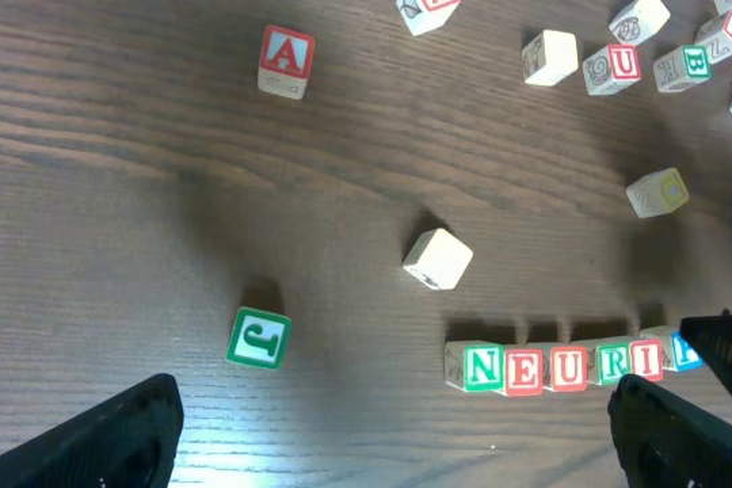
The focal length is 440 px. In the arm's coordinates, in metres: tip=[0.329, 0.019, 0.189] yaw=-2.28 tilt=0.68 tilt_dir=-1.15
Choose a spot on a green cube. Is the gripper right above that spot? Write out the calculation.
Green cube: at (260, 331)
Where the gripper would land: (288, 339)
Error right in the image ~ -0.019 m
Error up in the image ~ 0.006 m
Image right, in the arm's axes = (cos(yaw), sin(yaw)) = (cos(-2.28), sin(-2.28)) = (-0.651, -0.759)
Image up, in the arm's axes = (-sin(yaw), cos(yaw)) = (0.759, -0.651)
Move = error right * image right + error up * image up = -0.019 * (-0.651, -0.759) + 0.006 * (0.759, -0.651) = (0.017, 0.011) m
New position = tip + move = (0.329, 0.019) + (0.017, 0.011) = (0.346, 0.030) m
Length of the move = sqrt(0.017**2 + 0.011**2) = 0.02025 m
Lined up (within 0.02 m)? 0.02025 >= 0.02, so no
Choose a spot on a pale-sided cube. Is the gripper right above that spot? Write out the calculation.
Pale-sided cube: at (549, 54)
Where the gripper would land: (288, 339)
Error right in the image ~ 0.181 m
Error up in the image ~ 0.213 m
Image right, in the arm's axes = (cos(yaw), sin(yaw)) = (cos(-2.28), sin(-2.28)) = (-0.651, -0.759)
Image up, in the arm's axes = (-sin(yaw), cos(yaw)) = (0.759, -0.651)
Move = error right * image right + error up * image up = 0.181 * (-0.651, -0.759) + 0.213 * (0.759, -0.651) = (0.044, -0.276) m
New position = tip + move = (0.329, 0.019) + (0.044, -0.276) = (0.373, -0.257) m
Length of the move = sqrt(0.044**2 + (-0.276)**2) = 0.279 m
Lined up (within 0.02 m)? 0.279 >= 0.02, so no
